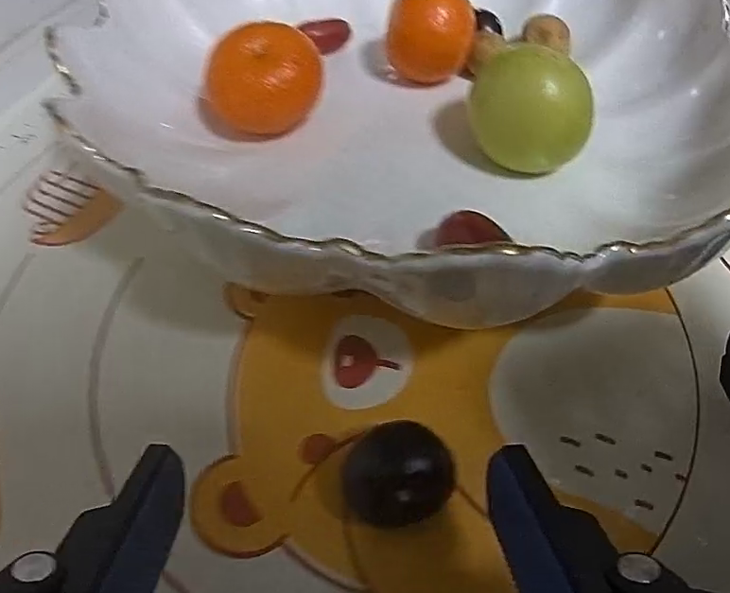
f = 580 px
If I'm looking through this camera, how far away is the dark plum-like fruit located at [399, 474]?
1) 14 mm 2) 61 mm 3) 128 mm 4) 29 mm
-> 3
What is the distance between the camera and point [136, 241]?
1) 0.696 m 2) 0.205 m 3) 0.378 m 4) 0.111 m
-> 2
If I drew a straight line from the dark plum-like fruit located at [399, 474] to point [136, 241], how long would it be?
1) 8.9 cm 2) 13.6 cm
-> 2
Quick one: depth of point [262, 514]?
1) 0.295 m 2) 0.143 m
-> 2
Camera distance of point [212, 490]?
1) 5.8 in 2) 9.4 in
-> 1
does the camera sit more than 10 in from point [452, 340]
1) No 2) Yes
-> 1
